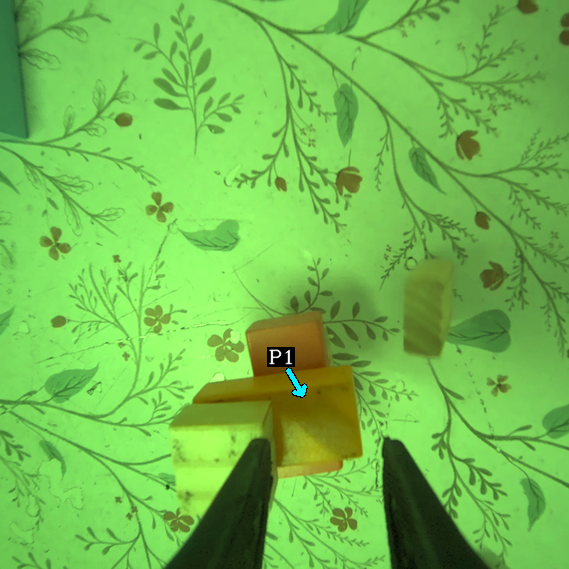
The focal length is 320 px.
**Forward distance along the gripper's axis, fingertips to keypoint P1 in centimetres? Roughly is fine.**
2 cm

